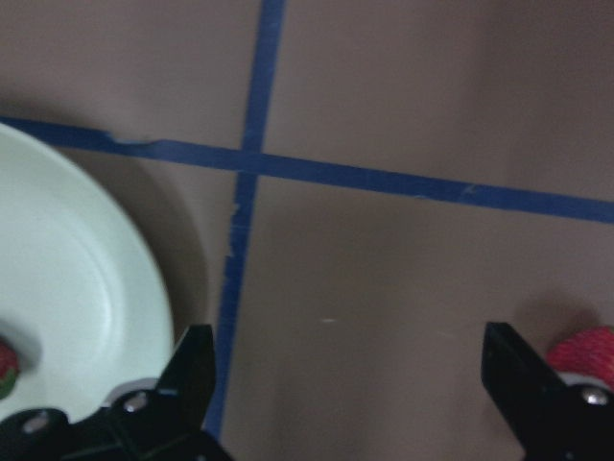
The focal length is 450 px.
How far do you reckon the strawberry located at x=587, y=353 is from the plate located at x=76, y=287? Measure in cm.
Somewhere around 23.9 centimetres.
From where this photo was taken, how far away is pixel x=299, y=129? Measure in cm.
Depth: 19.5 centimetres.
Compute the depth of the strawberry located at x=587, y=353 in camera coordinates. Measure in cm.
Estimated at 20.2 centimetres.
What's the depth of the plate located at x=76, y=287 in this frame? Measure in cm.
It's about 21.3 centimetres away.
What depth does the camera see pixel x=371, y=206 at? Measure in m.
It's 0.204 metres away.
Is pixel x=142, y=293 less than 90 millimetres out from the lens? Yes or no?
No
